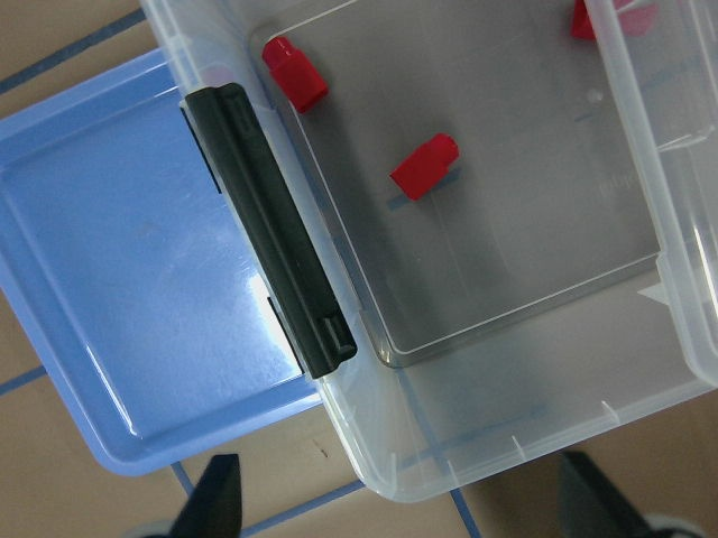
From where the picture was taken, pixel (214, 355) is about 0.491 m away.
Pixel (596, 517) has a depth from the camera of 0.120 m.
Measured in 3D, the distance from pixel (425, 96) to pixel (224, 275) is 0.241 m.
